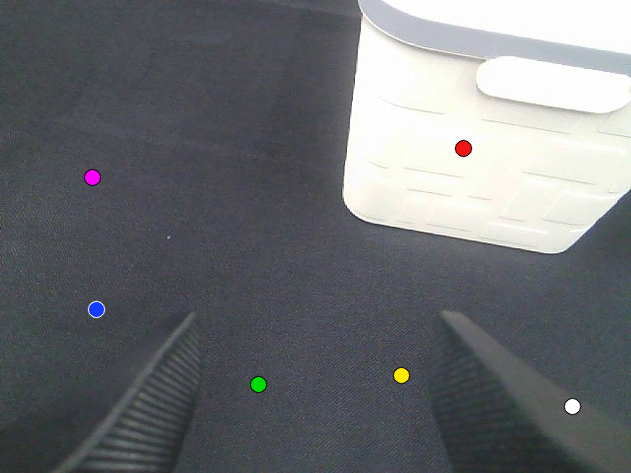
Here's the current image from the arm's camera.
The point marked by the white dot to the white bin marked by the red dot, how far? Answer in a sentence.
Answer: The straight-line distance between the point marked by the white dot and the white bin marked by the red dot is 28.5 cm.
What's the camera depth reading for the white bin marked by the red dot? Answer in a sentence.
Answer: In this image, the depth of the white bin marked by the red dot is roughly 35.0 cm.
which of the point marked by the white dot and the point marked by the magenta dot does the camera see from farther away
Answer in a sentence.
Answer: Checking the point marked by the white dot against the point marked by the magenta dot, the farther from the camera turns out to be the point marked by the magenta dot.
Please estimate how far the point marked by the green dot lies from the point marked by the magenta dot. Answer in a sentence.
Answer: As the crow flies, the point marked by the green dot to the point marked by the magenta dot is 25.1 cm.
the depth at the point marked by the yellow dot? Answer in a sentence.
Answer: The z-distance from the camera to the point marked by the yellow dot is 37.1 cm.
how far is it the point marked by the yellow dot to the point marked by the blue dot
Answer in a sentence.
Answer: The point marked by the yellow dot and the point marked by the blue dot sit about 23.8 cm from each other.
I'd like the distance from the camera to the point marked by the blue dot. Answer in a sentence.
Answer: The distance between the lens and the point marked by the blue dot is 38.0 cm.
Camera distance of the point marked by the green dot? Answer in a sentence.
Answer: The scene depth at the point marked by the green dot is 35.6 cm.
